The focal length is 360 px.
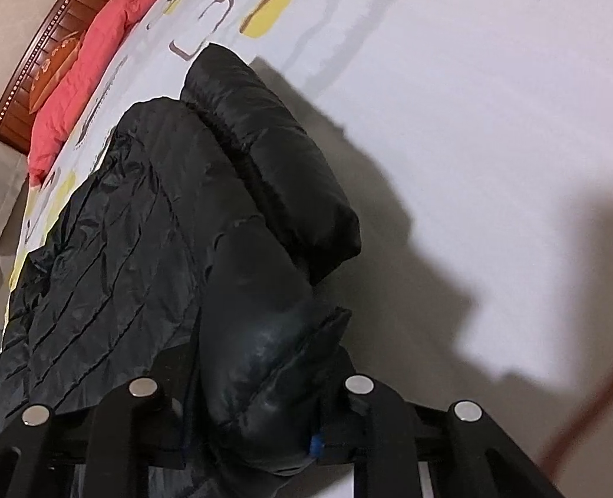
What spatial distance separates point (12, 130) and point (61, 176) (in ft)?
3.349

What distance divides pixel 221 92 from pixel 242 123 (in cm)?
3.9

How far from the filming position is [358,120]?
0.169 m

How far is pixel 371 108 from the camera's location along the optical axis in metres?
0.166

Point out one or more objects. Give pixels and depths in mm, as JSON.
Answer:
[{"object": "folded-in sleeve", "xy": [277, 150], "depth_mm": 134}]

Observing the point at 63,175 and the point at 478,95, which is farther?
the point at 63,175

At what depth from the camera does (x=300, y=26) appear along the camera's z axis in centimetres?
23.4

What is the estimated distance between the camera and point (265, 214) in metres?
0.120

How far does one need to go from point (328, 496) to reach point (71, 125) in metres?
1.322

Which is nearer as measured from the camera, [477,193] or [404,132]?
[477,193]

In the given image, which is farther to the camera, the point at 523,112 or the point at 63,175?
the point at 63,175

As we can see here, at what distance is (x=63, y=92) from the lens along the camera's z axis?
0.991 meters

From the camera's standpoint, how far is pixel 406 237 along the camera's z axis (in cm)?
13.4

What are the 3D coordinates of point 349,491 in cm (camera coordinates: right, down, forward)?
(1.8, 8.5, 10.7)

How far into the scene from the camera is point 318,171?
0.419ft

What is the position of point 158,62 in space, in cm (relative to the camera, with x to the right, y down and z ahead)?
(-22.1, -28.9, 47.3)

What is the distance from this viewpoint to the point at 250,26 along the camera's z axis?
11.61 inches

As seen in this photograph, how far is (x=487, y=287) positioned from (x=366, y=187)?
2.68 inches
